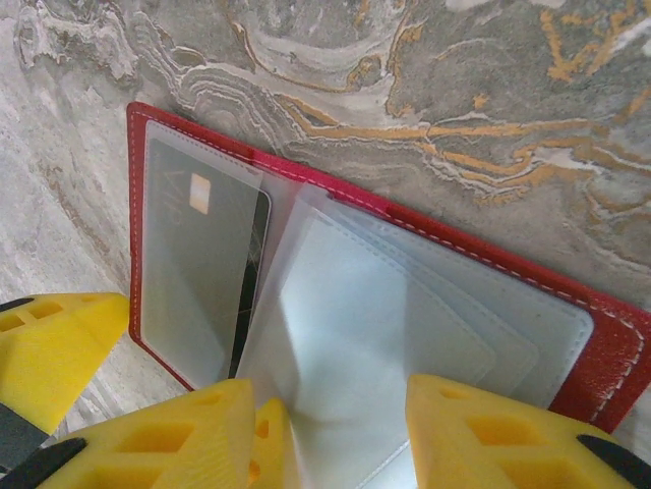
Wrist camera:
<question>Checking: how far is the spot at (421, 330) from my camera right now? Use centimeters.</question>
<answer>9cm</answer>
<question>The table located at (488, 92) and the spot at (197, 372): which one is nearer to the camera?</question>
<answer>the table located at (488, 92)</answer>
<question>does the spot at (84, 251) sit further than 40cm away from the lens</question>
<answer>no</answer>
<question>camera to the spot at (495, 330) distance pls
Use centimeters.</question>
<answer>8cm</answer>
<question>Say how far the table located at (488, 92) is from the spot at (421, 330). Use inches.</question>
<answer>2in</answer>
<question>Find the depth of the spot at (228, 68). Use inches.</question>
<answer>5in</answer>
